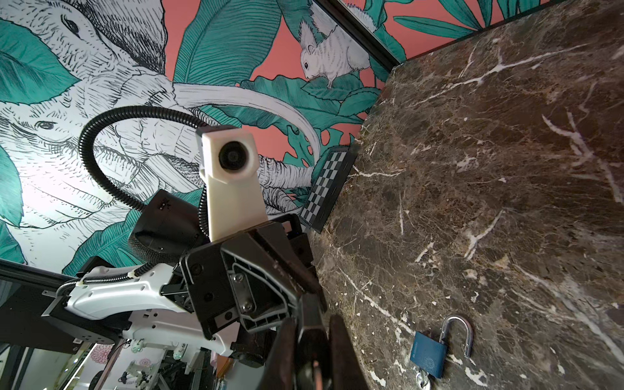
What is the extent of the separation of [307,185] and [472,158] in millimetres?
499

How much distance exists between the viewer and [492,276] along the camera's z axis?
25.2 centimetres

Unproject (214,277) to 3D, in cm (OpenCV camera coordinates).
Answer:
(-7.0, 5.1, 16.0)

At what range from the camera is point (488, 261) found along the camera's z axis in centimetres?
26.2

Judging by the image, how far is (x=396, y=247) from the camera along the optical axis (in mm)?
388

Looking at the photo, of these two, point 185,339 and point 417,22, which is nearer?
point 185,339

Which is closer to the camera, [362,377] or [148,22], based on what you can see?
[362,377]

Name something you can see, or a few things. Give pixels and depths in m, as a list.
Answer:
- blue metal padlock (429, 354): 0.263 m

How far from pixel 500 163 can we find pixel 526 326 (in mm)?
186

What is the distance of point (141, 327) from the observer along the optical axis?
14.75 inches

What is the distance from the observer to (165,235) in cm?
20.8

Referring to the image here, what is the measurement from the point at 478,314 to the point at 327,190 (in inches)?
17.54

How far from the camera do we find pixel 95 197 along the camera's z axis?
23.71 inches

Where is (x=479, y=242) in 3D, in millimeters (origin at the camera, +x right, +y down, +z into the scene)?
(217, 48, 278)

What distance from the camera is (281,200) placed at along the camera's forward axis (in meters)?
0.75

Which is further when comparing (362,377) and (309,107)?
(309,107)

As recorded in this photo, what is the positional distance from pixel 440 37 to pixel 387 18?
0.463 feet

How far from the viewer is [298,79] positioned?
0.66m
